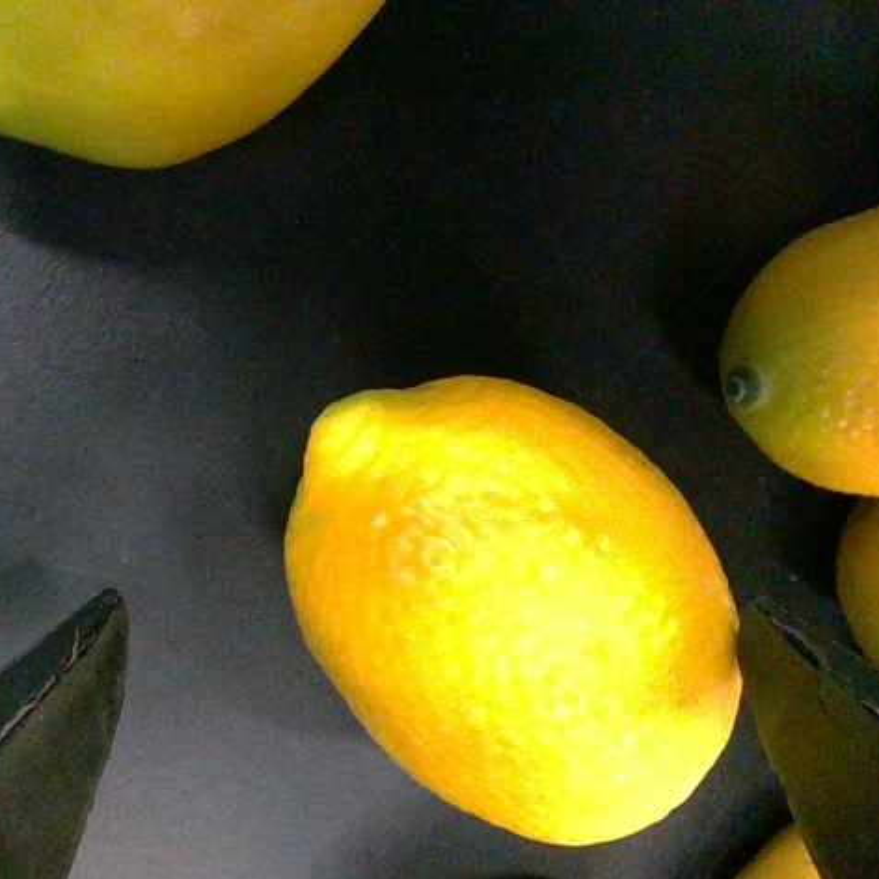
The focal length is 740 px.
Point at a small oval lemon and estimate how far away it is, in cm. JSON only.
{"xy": [509, 598], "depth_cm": 9.4}
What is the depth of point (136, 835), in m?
0.139
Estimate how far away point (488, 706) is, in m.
0.095
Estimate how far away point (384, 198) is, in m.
0.137
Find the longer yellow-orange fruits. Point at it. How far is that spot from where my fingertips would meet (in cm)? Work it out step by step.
Where the fingertips would meet: pixel (429, 622), depth ≈ 10.0 cm
Longer yellow-orange fruits: pixel (865, 345), depth ≈ 13.3 cm
Forward = object depth - fingertip depth = 13.3 - 10.0 = 3.3 cm
Right of the fingertips ≈ 8.1 cm
Down from the fingertips ≈ -4.3 cm
Distance = sqrt(forward^2 + right^2 + down^2) = sqrt(3.3^2 + 8.1^2 + (-4.3)^2) = 9.7 cm
